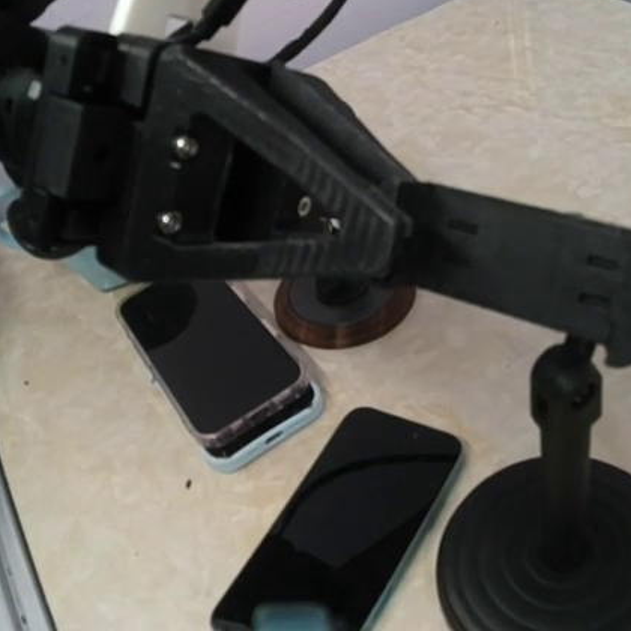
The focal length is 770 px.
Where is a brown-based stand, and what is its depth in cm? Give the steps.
Position in the image: (346, 308)
Opposite edges: (275, 313), (407, 313)
Span in the image = 407 − 275 = 132 px
Real span ≈ 8.5 cm
Depth = focal length × real span / span in the image = 770 × 8.5 / 132 = 49.6 cm
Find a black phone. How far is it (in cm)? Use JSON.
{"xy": [346, 517], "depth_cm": 36.6}
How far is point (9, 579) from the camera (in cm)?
39.7
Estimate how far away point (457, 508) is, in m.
0.347
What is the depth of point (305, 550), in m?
0.358
